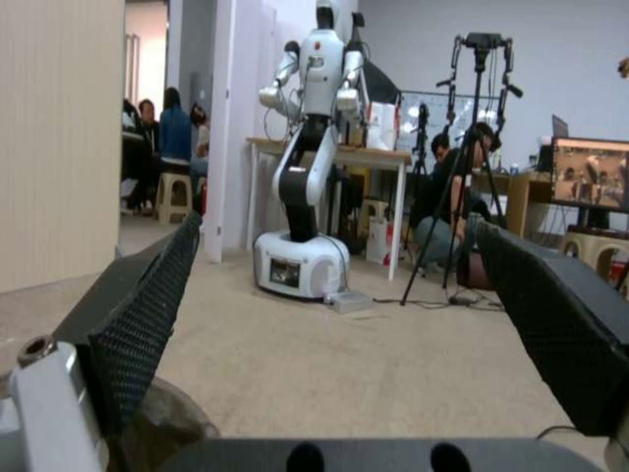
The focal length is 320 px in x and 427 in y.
The camera is separated from point column 479, row 326 by 1.84 meters.
Point column 447, row 386 is at a depth of 1.19 meters.
Comparing point column 472, row 372 with point column 86, row 271, the nearer to the camera is point column 472, row 372.
